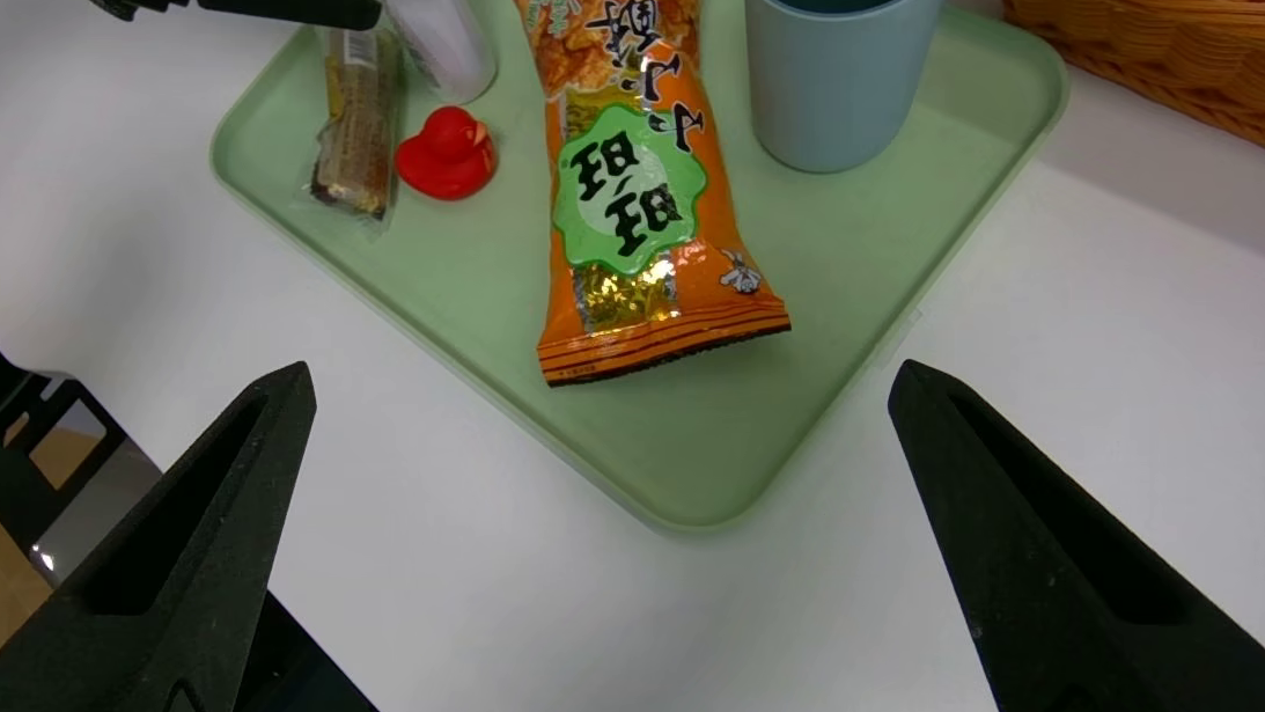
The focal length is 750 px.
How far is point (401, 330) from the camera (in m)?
0.38
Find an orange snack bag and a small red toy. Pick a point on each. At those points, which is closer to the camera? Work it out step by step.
Orange snack bag: pixel (660, 293), depth ≈ 31.8 cm
Small red toy: pixel (443, 156), depth ≈ 37.3 cm
Comparison: 31.8 < 37.3
Closer to the camera: orange snack bag
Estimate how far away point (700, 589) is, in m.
0.31
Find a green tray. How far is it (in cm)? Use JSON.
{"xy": [681, 432], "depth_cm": 33.1}
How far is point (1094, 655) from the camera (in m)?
0.07
